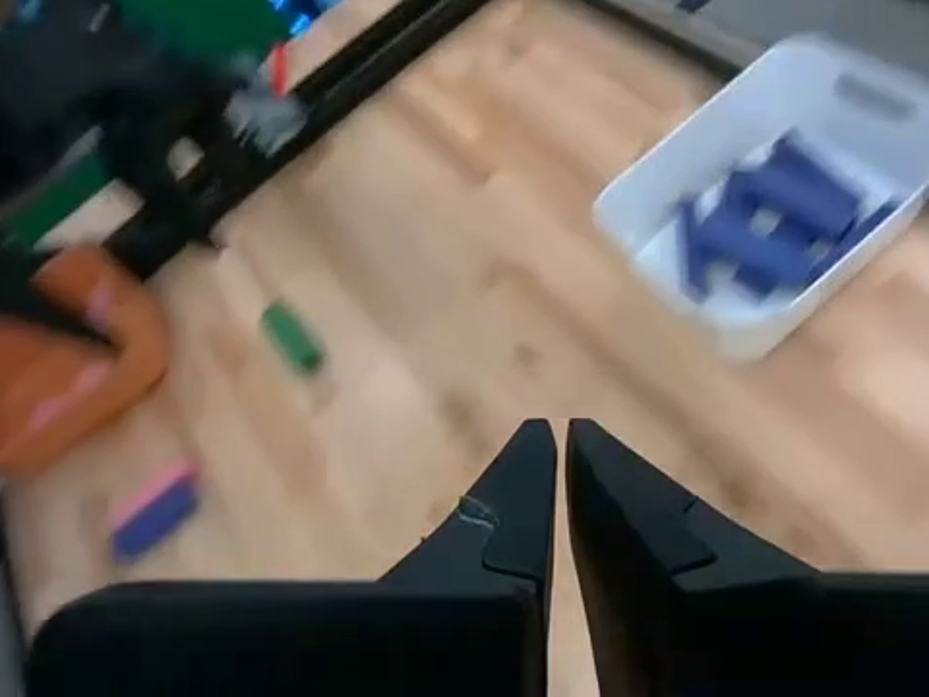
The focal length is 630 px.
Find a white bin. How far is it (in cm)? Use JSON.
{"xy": [889, 124], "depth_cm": 41.0}
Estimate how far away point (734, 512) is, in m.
0.384
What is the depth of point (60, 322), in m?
0.288
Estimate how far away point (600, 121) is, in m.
0.555
